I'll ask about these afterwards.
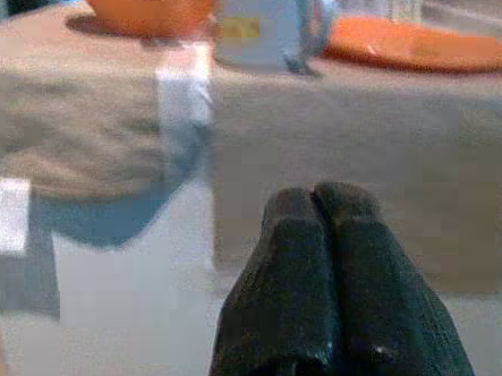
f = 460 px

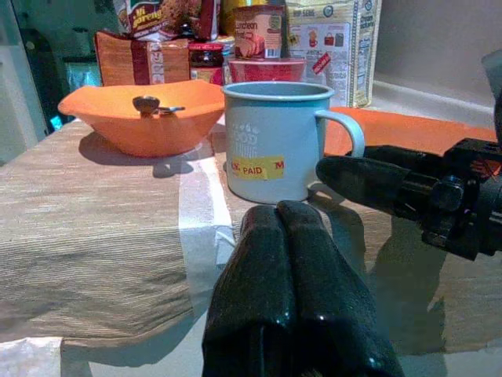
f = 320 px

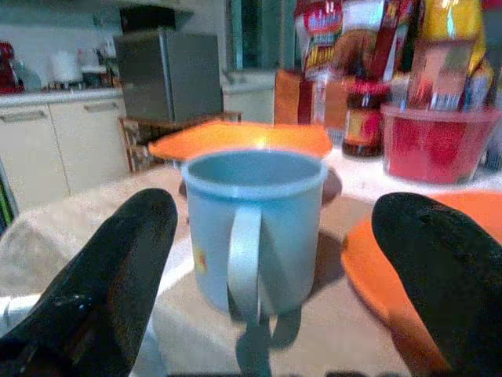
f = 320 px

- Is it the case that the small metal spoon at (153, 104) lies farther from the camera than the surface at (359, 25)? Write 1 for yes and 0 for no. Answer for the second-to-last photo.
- 0
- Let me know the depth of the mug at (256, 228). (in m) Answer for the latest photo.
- 0.140 metres.
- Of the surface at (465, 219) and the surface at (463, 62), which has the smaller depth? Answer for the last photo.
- The surface at (465, 219).
